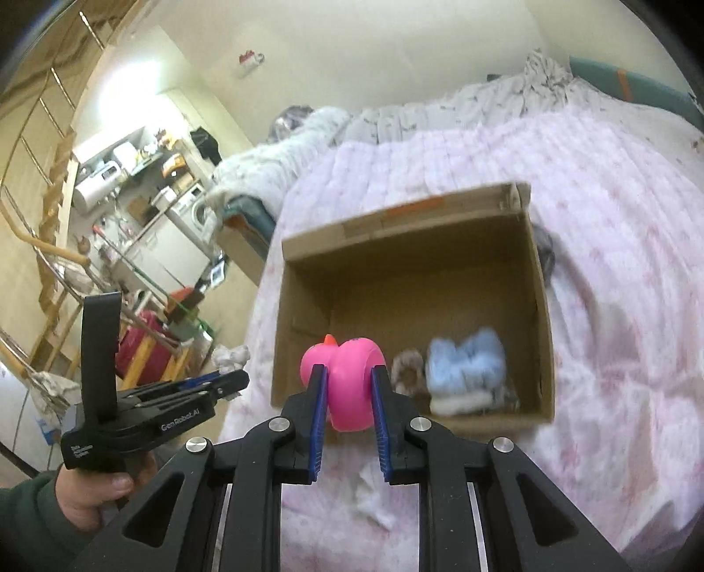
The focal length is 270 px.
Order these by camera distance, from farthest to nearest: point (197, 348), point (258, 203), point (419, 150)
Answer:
point (197, 348) > point (419, 150) > point (258, 203)

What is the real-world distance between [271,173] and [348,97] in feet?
3.46

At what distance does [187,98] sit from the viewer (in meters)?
2.23

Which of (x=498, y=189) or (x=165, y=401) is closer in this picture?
(x=165, y=401)

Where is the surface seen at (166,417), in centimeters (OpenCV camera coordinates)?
(-11.1, 6.8, 12.5)

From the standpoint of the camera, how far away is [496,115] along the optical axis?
2.343 ft

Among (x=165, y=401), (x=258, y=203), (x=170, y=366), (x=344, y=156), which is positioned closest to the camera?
(x=165, y=401)

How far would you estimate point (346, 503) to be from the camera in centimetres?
24.3

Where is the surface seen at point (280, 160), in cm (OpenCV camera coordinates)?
(-21.9, -44.9, 73.9)

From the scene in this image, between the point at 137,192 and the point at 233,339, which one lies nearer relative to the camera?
the point at 233,339

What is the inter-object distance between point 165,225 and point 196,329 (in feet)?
4.54

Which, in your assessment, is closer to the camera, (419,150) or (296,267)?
(296,267)

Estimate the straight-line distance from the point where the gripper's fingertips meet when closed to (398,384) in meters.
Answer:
0.19

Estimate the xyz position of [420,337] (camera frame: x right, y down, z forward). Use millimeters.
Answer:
(84, 40, 318)

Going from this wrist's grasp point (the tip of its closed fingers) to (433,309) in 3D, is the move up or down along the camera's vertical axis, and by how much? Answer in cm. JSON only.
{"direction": "up", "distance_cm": 3.1}

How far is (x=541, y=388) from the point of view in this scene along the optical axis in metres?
0.20

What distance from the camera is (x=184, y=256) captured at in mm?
2386

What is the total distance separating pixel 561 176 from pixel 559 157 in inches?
3.95

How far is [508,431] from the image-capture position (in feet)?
0.68

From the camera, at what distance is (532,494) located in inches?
1.75

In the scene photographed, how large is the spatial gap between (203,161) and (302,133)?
97.48 inches

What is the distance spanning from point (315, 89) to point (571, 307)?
169.8cm

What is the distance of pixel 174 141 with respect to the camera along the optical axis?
2.17 m

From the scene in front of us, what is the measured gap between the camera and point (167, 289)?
216.1cm

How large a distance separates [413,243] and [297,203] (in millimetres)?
503

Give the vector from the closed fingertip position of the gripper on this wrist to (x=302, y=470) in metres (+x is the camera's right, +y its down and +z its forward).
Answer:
(-0.014, 0.009, -0.066)

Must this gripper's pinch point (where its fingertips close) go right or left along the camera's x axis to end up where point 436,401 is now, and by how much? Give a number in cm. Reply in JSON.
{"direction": "right", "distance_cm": 8.1}
